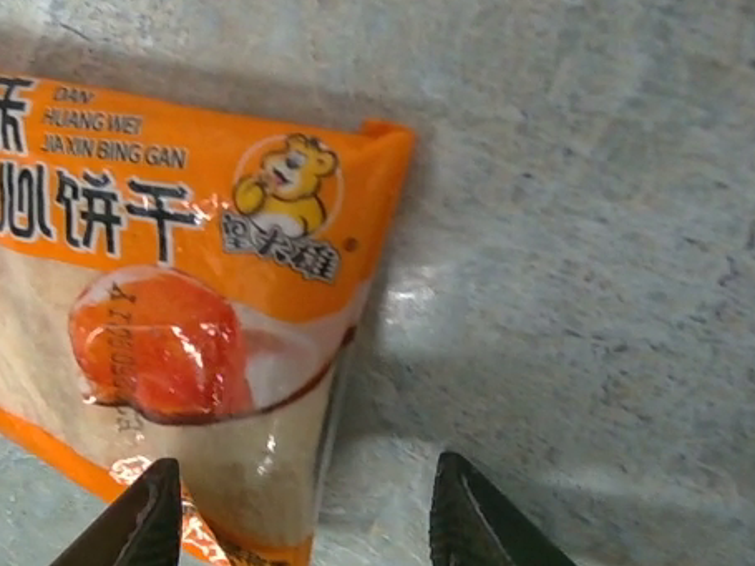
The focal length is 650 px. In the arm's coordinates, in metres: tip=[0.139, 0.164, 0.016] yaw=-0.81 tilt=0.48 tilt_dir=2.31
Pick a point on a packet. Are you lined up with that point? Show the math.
Packet: at (140, 274)
Spot straight below the gripper: (309, 492)
Gap right in the picture ≈ -0.022 m
Gap up in the picture ≈ 0.033 m
Picture right, in the arm's axes = (cos(yaw), sin(yaw)) = (cos(-0.81), sin(-0.81)) = (0.689, -0.724)
Picture up, in the arm's axes = (-sin(yaw), cos(yaw)) = (0.724, 0.689)
Move = gap right × picture right + gap up × picture up = -0.022 × (0.689, -0.724) + 0.033 × (0.724, 0.689) = (0.009, 0.039) m
New position = tip + move = (0.139, 0.164) + (0.009, 0.039) = (0.148, 0.203) m
Length of the move = √(0.009² + 0.039²) = 0.040 m
Lined up (within 0.02 m)? 0.040 ≥ 0.02, so no
